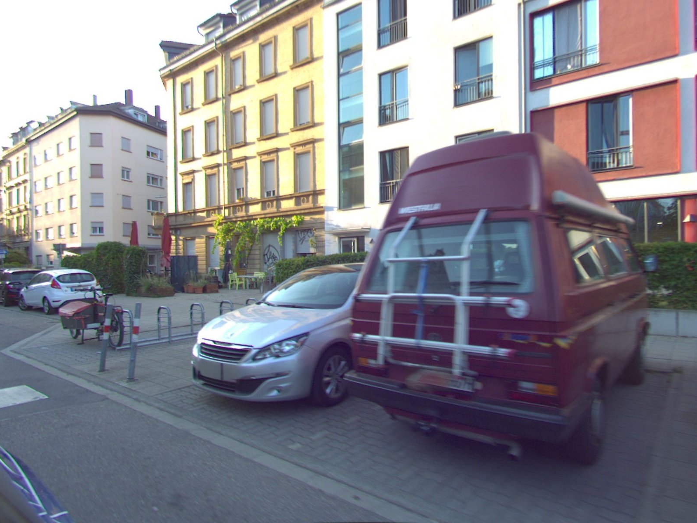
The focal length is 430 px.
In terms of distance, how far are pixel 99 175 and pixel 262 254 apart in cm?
2774

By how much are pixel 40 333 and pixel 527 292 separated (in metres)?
11.7

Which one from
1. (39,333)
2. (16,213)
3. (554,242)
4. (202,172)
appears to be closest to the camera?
(554,242)

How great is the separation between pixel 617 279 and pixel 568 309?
2.78 metres

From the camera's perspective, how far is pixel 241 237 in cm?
2836

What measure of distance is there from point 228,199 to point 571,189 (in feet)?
88.8

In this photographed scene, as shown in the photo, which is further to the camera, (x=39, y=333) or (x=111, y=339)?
(x=39, y=333)

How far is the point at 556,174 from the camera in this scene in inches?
119

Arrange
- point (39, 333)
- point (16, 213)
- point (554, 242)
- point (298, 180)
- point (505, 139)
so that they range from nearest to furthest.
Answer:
point (554, 242), point (505, 139), point (39, 333), point (298, 180), point (16, 213)

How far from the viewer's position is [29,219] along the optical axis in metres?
54.0

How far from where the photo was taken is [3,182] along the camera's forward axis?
203ft

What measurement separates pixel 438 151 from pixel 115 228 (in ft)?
155

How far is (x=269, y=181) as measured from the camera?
25637mm

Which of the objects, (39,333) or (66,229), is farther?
(66,229)

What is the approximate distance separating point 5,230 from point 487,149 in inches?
2943

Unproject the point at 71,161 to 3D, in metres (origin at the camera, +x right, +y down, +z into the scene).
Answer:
(-28.05, -9.93, 45.46)

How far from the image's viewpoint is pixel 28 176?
54.3 m

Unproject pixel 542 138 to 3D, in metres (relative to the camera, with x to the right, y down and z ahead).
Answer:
(1.43, -0.88, 3.14)

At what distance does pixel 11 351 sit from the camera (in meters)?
8.10

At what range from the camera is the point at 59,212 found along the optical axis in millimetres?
47564

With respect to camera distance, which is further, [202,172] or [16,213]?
[16,213]

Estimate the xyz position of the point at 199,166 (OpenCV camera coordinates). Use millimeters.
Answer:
(-10111, -6297, 30120)

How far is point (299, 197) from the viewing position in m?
23.7
